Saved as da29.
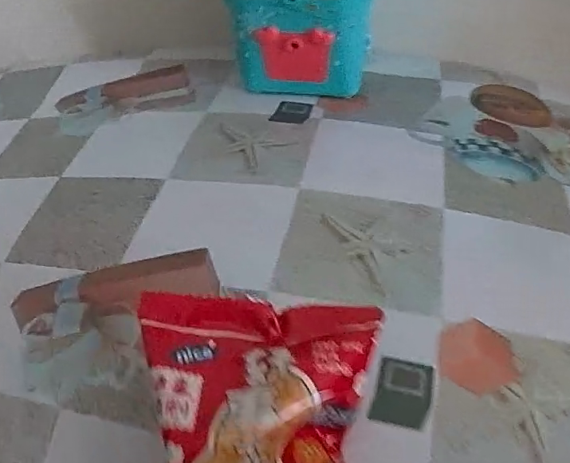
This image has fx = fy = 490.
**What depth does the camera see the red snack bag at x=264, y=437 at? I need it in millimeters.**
Looks like 109 millimeters.

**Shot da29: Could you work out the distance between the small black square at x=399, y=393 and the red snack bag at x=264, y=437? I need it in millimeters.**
Roughly 64 millimeters in a straight line.

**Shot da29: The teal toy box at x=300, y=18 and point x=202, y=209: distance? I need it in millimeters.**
113 millimeters or so.

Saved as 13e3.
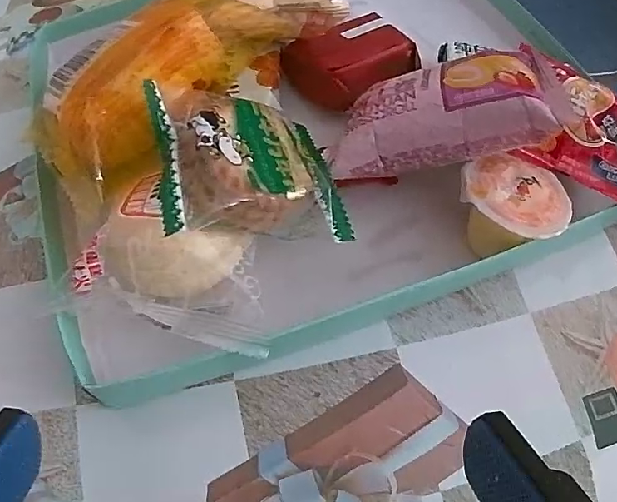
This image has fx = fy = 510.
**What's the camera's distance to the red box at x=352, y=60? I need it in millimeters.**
238 millimeters from the camera.

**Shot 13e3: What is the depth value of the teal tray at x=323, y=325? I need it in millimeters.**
It's roughly 178 millimeters from the lens.

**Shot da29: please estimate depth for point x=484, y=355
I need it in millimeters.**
Close to 163 millimeters.

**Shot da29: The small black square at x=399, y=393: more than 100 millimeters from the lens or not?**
Yep.

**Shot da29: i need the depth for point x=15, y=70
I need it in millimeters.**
The depth is 352 millimeters.

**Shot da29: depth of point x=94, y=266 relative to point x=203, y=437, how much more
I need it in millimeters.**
Something like 93 millimeters.

